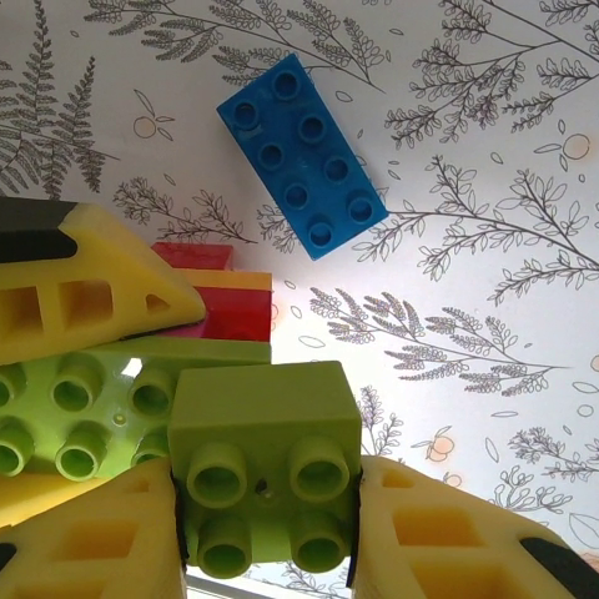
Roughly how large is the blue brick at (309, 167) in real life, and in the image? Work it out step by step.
True size ≈ 6.2 cm
Opposite edges: (254, 80), (352, 236)
Size in the image = √((352 − 254)² + (236 − 80)²) = 184 px
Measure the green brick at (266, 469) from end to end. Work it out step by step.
True size ≈ 3.5 cm
Opposite edges: (260, 365), (272, 561)
Size in the image = √((272 − 260)² + (561 − 365)²) = 196 px
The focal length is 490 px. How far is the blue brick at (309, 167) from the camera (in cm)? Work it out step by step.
Distance from the camera = focal length × true size ÷ size in the image = 490 × 6.2 ÷ 184 = 16.5 cm
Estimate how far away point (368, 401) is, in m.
0.215
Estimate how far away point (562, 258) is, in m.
0.189
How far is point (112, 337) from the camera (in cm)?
10.2
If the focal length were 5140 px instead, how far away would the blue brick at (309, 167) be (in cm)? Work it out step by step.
Distance from the camera = focal length × true size ÷ size in the image = 5140 × 6.2 ÷ 184 = 173.2 cm
